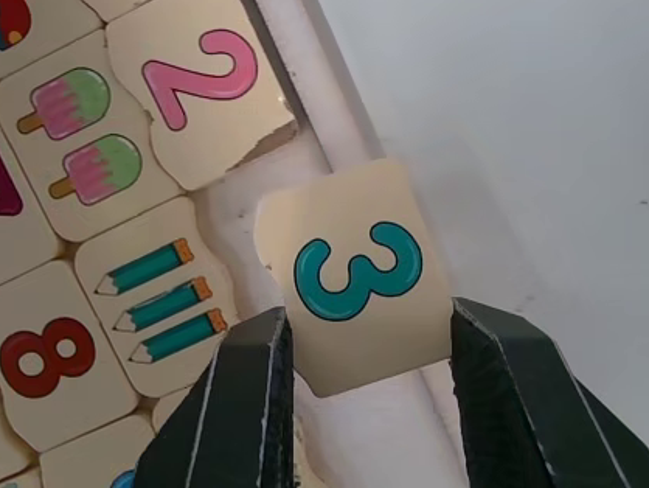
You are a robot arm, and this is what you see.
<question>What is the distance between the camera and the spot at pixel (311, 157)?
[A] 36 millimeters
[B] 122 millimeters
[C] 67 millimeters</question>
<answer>B</answer>
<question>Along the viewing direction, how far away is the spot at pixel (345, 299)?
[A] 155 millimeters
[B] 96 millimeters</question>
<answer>B</answer>
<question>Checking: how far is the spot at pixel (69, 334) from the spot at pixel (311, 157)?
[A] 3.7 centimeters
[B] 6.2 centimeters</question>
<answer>B</answer>
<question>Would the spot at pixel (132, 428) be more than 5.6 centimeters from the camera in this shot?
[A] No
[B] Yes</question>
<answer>B</answer>
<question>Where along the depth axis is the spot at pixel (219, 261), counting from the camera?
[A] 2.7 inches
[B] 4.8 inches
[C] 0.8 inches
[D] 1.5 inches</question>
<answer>B</answer>
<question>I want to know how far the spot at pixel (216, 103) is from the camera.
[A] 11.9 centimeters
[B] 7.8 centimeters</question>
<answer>A</answer>
